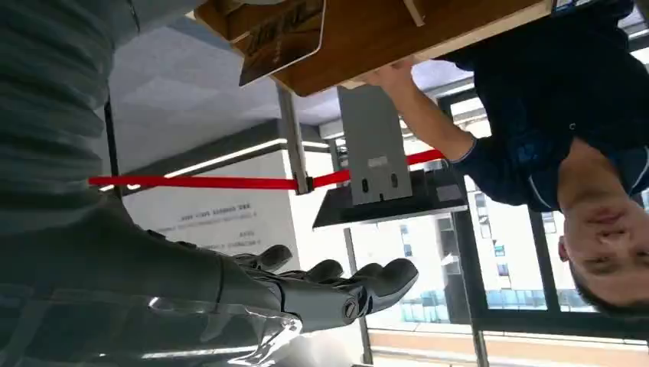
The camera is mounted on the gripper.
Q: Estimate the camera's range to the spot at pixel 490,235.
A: ~130.9in
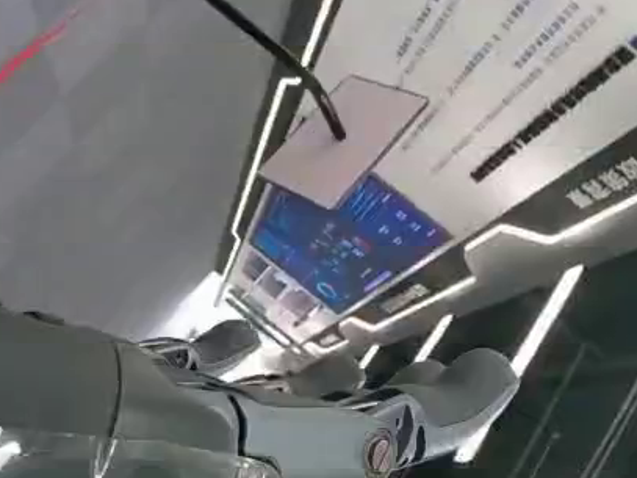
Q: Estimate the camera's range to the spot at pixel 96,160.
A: ~139.7in
